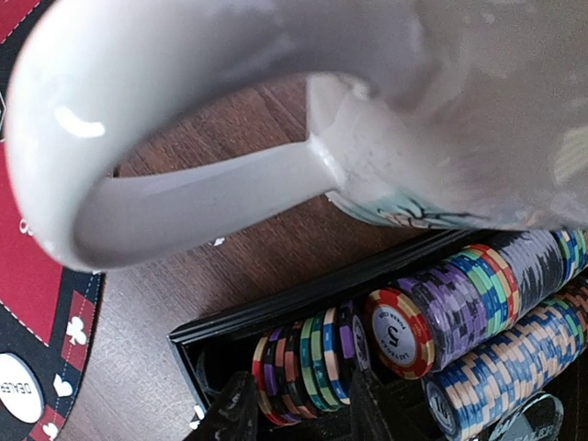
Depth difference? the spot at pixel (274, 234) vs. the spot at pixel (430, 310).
Just about 4.3 cm.
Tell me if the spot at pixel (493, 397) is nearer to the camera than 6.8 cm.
No.
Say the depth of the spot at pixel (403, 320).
About 10.4 cm from the camera.
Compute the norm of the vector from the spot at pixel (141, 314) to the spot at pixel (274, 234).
7.5 cm
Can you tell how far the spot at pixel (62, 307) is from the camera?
Somewhere near 12.7 cm.
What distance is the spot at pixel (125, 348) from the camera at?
I'd say 13.0 cm.
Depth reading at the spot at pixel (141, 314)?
13.2 cm.
